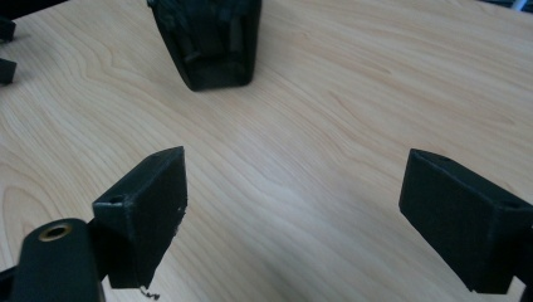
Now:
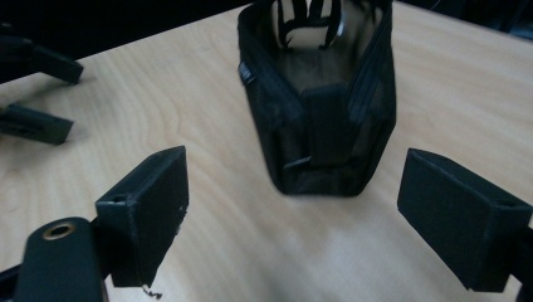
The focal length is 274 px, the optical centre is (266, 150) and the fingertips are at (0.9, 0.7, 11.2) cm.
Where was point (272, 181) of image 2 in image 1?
[185, 84]
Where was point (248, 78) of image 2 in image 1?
[153, 2]
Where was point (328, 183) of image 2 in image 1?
[224, 78]
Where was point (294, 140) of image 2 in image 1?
[188, 38]
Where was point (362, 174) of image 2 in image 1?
[245, 64]
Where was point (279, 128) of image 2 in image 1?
[174, 29]
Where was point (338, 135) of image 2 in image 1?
[214, 29]
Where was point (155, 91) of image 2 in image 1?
[88, 39]
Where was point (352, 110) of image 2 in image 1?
[220, 11]
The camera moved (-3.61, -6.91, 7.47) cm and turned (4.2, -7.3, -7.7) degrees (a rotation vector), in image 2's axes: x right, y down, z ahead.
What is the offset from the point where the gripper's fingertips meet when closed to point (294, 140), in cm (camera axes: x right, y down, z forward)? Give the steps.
Same point in image 1: (188, 38)
Lens distortion: small
With the camera's turn undone = (188, 38) rotated by (-4.2, 7.3, 7.7) degrees = (240, 56)
Shift in y = 56 - 140 = -84 px
Pixels from centre = 56 - 150 = -94 px
Depth = (focal length · move down - pixels from centre · move ahead) / shift = (274 · (-6.91) - (-94) · 7.47) / (-84) = (-1893.34 - (-702.18)) / (-84) = -1191.16 / (-84) = 14.2 cm
Right of the camera = (x - centre x) · depth / focal length = (294 - 266) · 14.2 / 274 = 1.5 cm
Down from the camera = (y - centre y) · depth / focal length = (140 - 150) · 14.2 / 274 = -0.5 cm
Offset = (right, down, depth) - fingertips = (1.5, -0.5, 14.2) - (0.9, 0.7, 11.2) = (0.6, -1.2, 3.0) cm
Between the fingers? no
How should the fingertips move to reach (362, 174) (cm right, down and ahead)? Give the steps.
Same point in image 1: (245, 64)
Lens distortion: small
With the camera's turn undone = (245, 64) rotated by (-4.2, 7.3, 7.7) degrees = (290, 86)
Shift in y = 86 - 174 = -88 px
Pixels from centre = 86 - 150 = -64 px
Depth = (focal length · move down - pixels from centre · move ahead) / shift = (274 · (-6.91) - (-64) · 7.47) / (-88) = (-1893.34 - (-478.08)) / (-88) = -1415.26 / (-88) = 16.1 cm
Right of the camera = (x - centre x) · depth / focal length = (362 - 266) · 16.1 / 274 = 5.6 cm
Down from the camera = (y - centre y) · depth / focal length = (174 - 150) · 16.1 / 274 = 1.4 cm
Offset = (right, down, depth) - fingertips = (5.6, 1.4, 16.1) - (0.9, 0.7, 11.2) = (4.7, 0.7, 4.9) cm
Between the fingers? no
